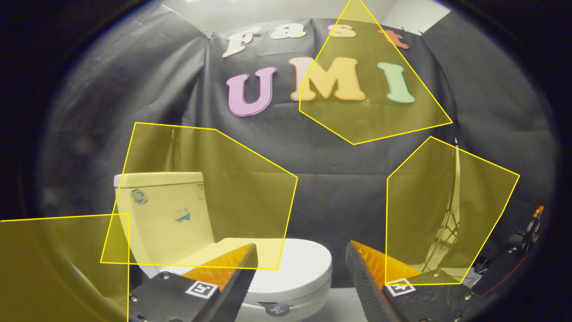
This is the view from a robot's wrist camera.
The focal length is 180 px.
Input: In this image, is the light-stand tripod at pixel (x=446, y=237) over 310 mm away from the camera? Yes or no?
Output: Yes.
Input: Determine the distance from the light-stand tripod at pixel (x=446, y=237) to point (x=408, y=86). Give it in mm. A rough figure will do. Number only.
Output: 1180
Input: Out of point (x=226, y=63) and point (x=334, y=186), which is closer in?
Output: point (x=334, y=186)
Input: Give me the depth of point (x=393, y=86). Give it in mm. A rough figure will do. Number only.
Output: 737
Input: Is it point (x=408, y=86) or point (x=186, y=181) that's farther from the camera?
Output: point (x=408, y=86)
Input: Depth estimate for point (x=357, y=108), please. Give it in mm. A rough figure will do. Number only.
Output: 770
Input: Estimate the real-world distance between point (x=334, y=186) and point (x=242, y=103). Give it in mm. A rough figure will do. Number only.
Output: 708
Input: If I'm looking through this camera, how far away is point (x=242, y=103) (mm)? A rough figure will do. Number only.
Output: 926
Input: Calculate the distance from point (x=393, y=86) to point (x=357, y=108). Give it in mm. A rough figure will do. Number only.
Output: 286
